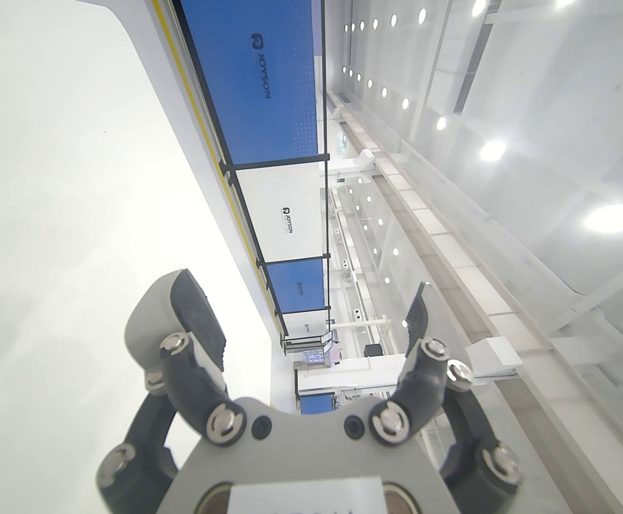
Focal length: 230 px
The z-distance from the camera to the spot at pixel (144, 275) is 11 in.
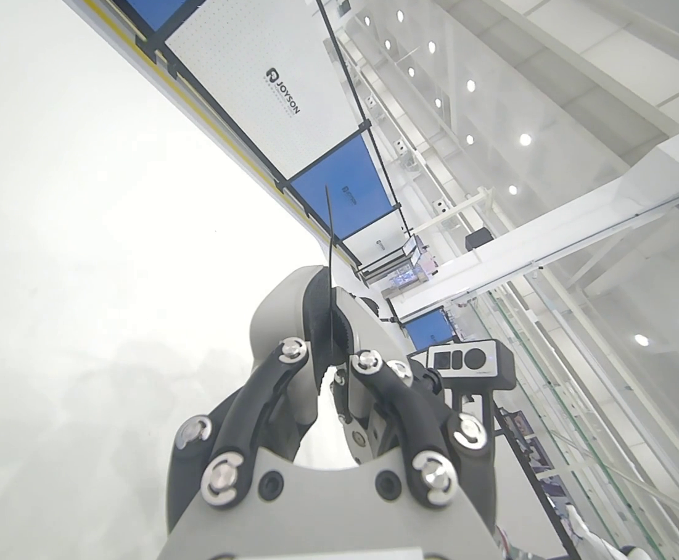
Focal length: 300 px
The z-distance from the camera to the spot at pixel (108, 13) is 55 in.
